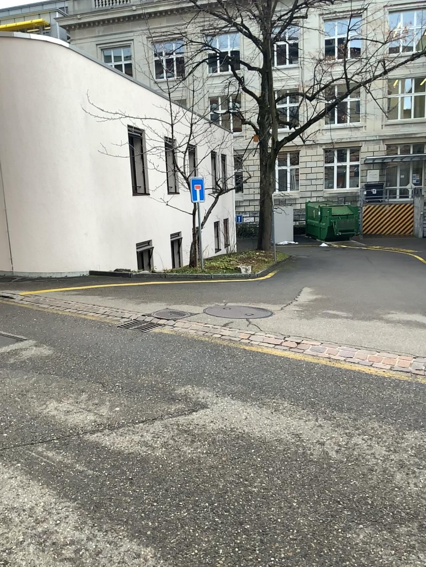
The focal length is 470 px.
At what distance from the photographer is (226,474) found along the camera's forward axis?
266 centimetres

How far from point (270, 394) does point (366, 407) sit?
28.3 inches

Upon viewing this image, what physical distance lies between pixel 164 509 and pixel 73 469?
2.13 feet

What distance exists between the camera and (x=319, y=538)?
7.18 ft

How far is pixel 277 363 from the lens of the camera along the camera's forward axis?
4.43 m

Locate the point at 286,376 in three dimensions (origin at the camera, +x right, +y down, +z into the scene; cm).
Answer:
(64, 86, 411)

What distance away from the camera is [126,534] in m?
2.20

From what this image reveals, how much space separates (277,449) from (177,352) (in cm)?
200

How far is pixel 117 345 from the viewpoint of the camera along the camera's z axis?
4918mm

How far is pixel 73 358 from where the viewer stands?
4.47 m

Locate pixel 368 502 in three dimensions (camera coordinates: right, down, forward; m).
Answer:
(0.80, 1.16, 2.42)

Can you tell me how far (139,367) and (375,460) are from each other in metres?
2.23

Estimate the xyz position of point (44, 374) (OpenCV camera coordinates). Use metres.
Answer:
(-1.45, 0.84, 4.08)

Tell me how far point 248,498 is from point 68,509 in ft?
2.98

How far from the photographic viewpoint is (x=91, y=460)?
2791 millimetres

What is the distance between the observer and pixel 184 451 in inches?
114

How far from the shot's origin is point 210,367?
170 inches
